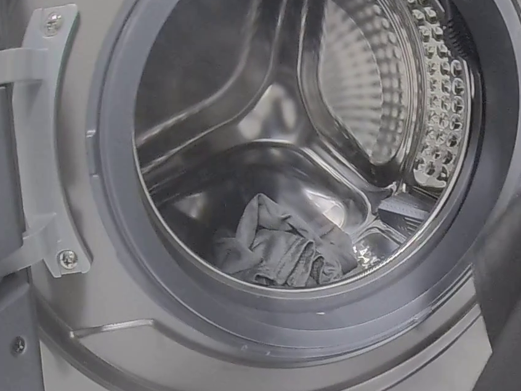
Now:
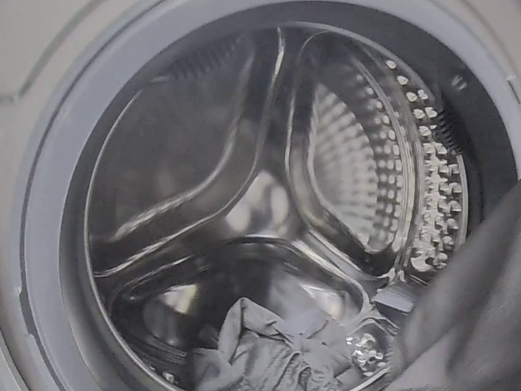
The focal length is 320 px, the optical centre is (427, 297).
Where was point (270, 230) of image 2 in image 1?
[281, 136]
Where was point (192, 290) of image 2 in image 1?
[202, 198]
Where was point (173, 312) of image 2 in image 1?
[187, 218]
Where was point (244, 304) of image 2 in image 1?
[261, 200]
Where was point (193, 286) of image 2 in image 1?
[203, 194]
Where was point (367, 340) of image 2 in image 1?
[370, 248]
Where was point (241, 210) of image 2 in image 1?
[251, 120]
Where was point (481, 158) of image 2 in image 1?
[485, 63]
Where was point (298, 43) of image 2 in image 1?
out of view
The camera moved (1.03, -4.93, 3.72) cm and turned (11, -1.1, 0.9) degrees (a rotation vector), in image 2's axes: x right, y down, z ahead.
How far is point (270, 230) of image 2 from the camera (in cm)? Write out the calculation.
Same point in image 1: (281, 136)
Lens distortion: too large to triangulate
Depth by eye: about 38.8 cm
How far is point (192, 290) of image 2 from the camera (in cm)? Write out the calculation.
Same point in image 1: (202, 198)
Lens distortion: too large to triangulate
Depth by eye: about 36.9 cm
